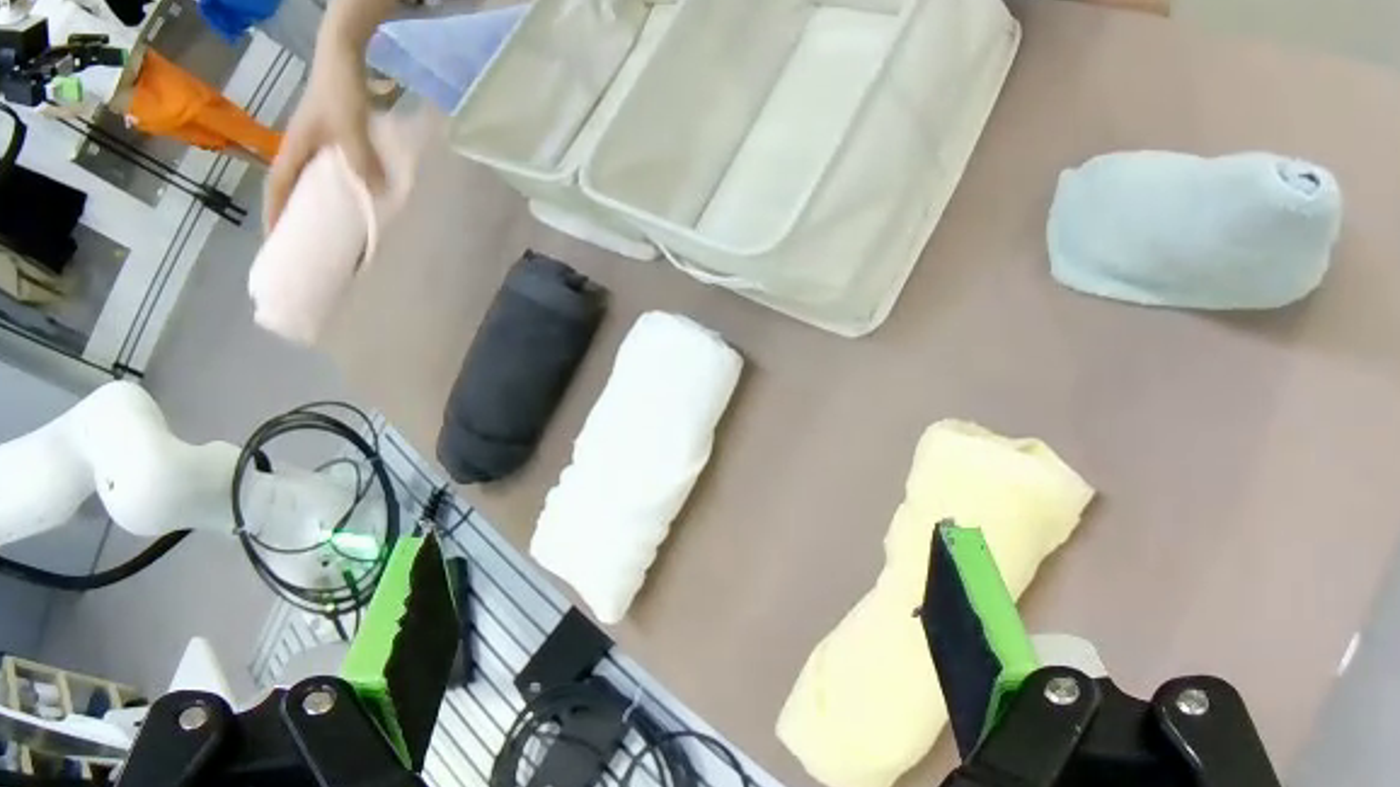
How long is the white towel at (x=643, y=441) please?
Roughly 209 mm.
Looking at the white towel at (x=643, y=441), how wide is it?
Roughly 93 mm.
